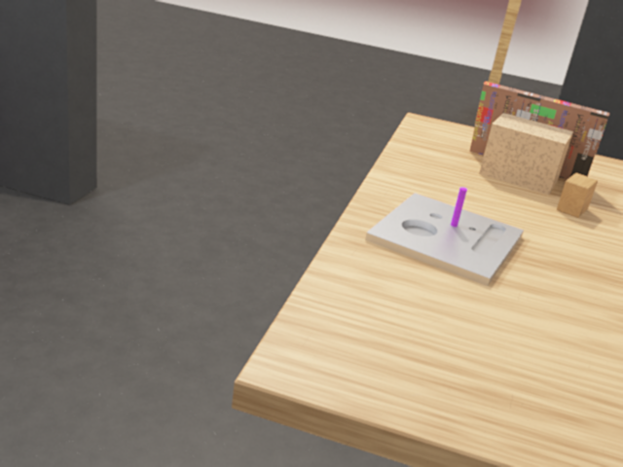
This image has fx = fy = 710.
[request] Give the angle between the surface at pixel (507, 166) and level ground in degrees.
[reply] 90
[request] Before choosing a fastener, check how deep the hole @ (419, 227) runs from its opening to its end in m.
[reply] 0.009
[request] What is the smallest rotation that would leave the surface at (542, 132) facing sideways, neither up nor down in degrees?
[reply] 89
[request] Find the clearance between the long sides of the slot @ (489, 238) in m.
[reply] 0.019
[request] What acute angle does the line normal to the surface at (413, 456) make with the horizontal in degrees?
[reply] 0
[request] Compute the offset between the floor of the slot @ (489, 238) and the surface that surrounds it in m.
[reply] 0.005
